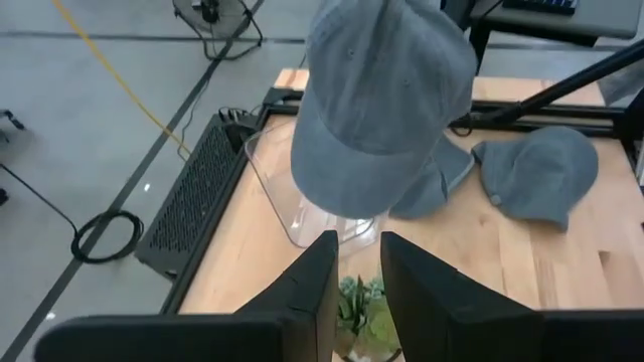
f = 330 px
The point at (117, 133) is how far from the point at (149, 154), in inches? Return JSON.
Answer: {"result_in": 15.5}
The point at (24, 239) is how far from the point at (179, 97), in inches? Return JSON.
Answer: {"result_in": 50.7}
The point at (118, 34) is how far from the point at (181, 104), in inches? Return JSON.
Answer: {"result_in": 61.4}
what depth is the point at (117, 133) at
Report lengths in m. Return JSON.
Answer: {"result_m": 2.230}
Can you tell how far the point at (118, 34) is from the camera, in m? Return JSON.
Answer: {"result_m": 3.174}
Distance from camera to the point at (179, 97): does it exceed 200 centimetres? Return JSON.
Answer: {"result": true}
